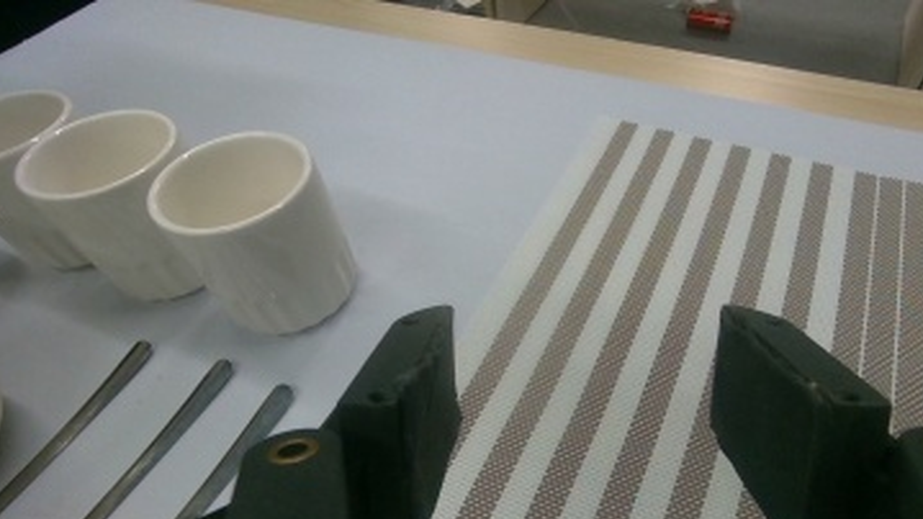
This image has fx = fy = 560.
The small white cup at (x=284, y=250) has a width of 55 mm.
In this image, the depth of the small white cup at (x=284, y=250) is roughly 218 mm.
Physically, the small white cup at (x=284, y=250) is about 87 mm in length.
